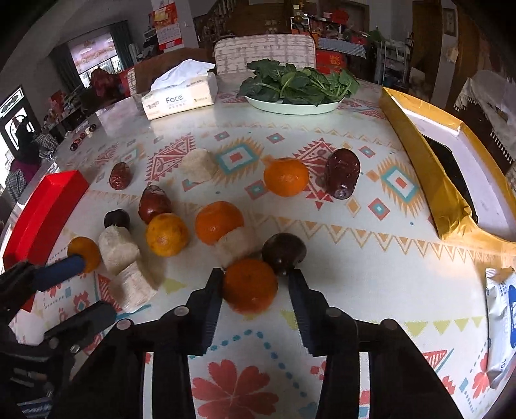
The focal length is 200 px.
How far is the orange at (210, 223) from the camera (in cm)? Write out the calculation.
Physical size ≈ 3.4 cm
Endpoints: (196, 233), (237, 208)
Size in pixels = √((237 - 196)² + (233 - 208)²) = 48 px
Depth = focal length · physical size / size in pixels = 200 · 3.4 / 48 = 14.2 cm
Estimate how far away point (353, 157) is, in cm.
15.4
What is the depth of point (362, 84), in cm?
37.2
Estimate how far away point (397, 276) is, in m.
0.118
